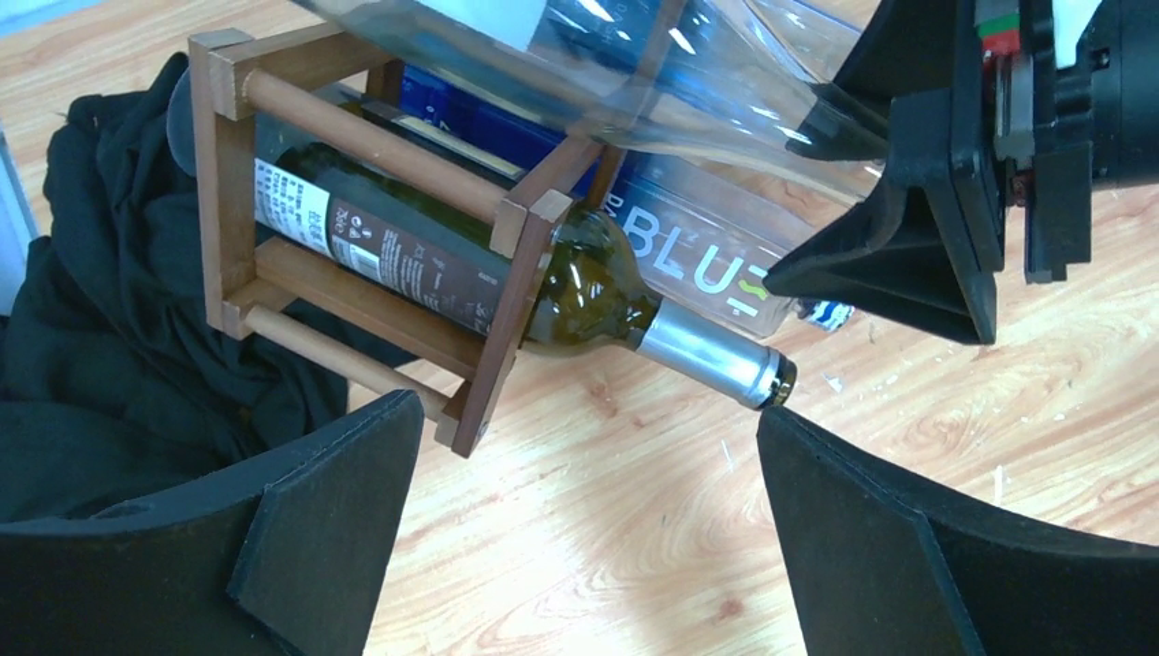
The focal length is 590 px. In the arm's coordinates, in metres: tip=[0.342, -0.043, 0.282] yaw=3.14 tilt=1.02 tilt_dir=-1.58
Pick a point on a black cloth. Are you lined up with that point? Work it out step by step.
Black cloth: pixel (142, 402)
Going straight down, the gripper lands at: (587, 417)
Offset right in the image ≈ -0.277 m
Offset up in the image ≈ 0.003 m
Image right, in the arm's axes = (cos(yaw), sin(yaw)) = (cos(3.14), sin(3.14)) = (-1.000, 0.002)
Image up, in the arm's axes = (-sin(yaw), cos(yaw)) = (-0.002, -1.000)
Move = offset right * image right + offset up * image up = -0.277 * (-1.000, 0.002) + 0.003 * (-0.002, -1.000) = (0.277, -0.004) m
New position = tip + move = (0.342, -0.043) + (0.277, -0.004) = (0.619, -0.047) m
Distance to move = sqrt(0.277^2 + (-0.004)^2) = 0.277 m
Lined up (within 0.02 m)? 0.277 >= 0.02, so no
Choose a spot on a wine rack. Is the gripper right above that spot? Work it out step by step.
Wine rack: pixel (252, 74)
Going straight down, the gripper lands at: (587, 417)
Offset right in the image ≈ -0.111 m
Offset up in the image ≈ 0.106 m
Image right, in the arm's axes = (cos(yaw), sin(yaw)) = (cos(3.14), sin(3.14)) = (-1.000, 0.002)
Image up, in the arm's axes = (-sin(yaw), cos(yaw)) = (-0.002, -1.000)
Move = offset right * image right + offset up * image up = -0.111 * (-1.000, 0.002) + 0.106 * (-0.002, -1.000) = (0.111, -0.106) m
New position = tip + move = (0.342, -0.043) + (0.111, -0.106) = (0.453, -0.149) m
Distance to move = sqrt(0.111^2 + (-0.106)^2) = 0.153 m
Lined up (within 0.02 m)? 0.153 >= 0.02, so no
